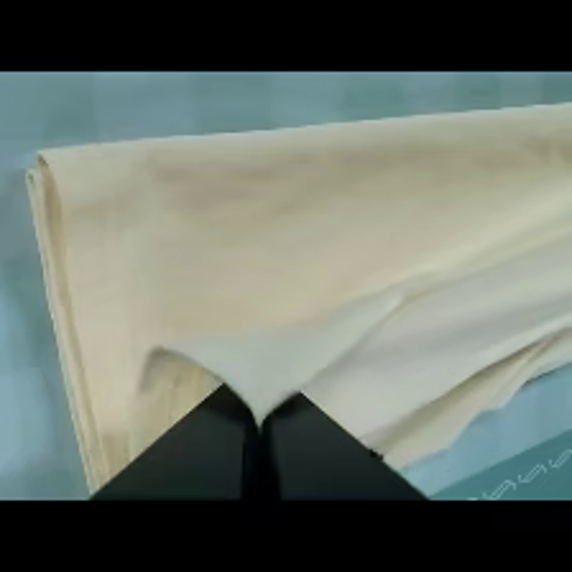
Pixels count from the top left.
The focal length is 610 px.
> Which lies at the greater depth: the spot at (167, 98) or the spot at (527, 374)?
the spot at (527, 374)
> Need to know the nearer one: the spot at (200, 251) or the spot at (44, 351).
the spot at (44, 351)
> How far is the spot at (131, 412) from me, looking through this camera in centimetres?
23.8 cm
